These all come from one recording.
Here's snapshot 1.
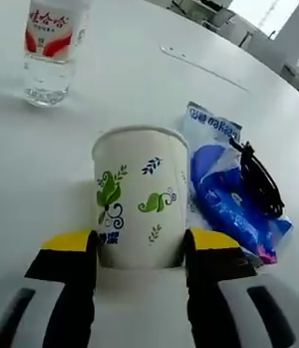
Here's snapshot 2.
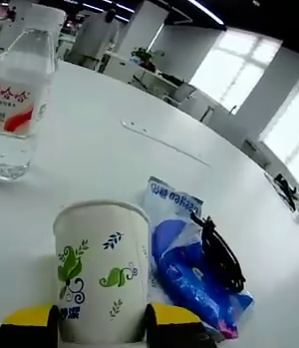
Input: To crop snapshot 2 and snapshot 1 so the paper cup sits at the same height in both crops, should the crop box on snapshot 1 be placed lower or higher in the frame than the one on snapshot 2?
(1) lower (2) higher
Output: (2)
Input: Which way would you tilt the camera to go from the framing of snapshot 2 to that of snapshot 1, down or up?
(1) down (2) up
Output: (1)
